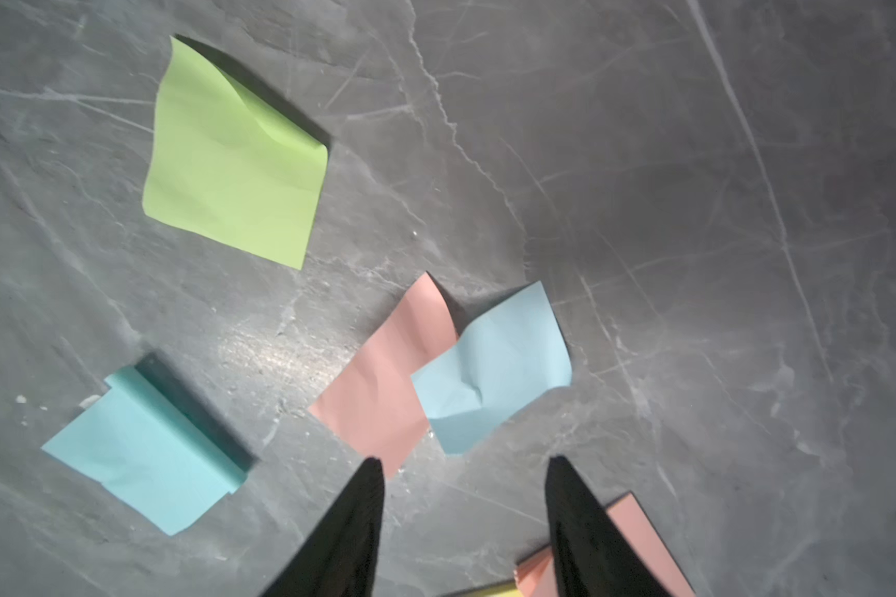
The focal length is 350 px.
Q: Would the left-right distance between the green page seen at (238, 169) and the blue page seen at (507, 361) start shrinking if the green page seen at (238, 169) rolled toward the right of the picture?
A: Yes.
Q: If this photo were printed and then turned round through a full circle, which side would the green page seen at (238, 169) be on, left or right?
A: Left.
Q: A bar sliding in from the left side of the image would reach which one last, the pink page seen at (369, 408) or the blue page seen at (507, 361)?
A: The blue page.
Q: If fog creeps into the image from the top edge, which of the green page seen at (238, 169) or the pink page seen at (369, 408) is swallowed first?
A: The green page.
